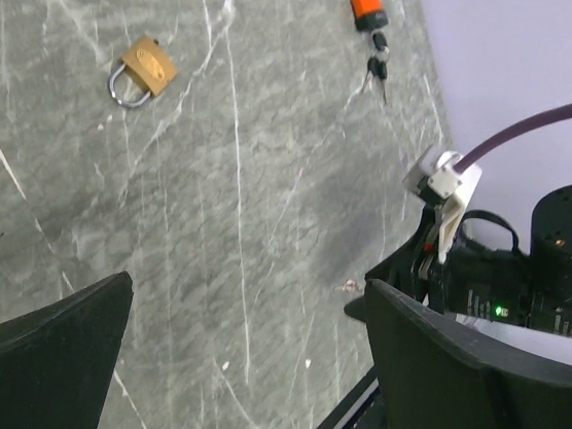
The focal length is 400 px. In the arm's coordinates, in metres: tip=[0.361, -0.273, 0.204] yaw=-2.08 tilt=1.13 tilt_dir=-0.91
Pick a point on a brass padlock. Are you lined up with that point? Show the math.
Brass padlock: pixel (142, 71)
Spot straight below the gripper: (93, 279)
Gap right in the image ≈ 0.022 m
Gap up in the image ≈ 0.160 m
Image right, in the arm's axes = (cos(yaw), sin(yaw)) = (cos(-2.08), sin(-2.08)) = (-0.487, -0.873)
Image up, in the arm's axes = (-sin(yaw), cos(yaw)) = (0.873, -0.487)
Move = gap right * image right + gap up * image up = 0.022 * (-0.487, -0.873) + 0.160 * (0.873, -0.487) = (0.129, -0.097) m
Goal = tip + move = (0.361, -0.273) + (0.129, -0.097) = (0.490, -0.370) m
Length of the move = sqrt(0.129^2 + (-0.097)^2) = 0.161 m
Lined up (within 0.02 m)? 0.161 >= 0.02, so no
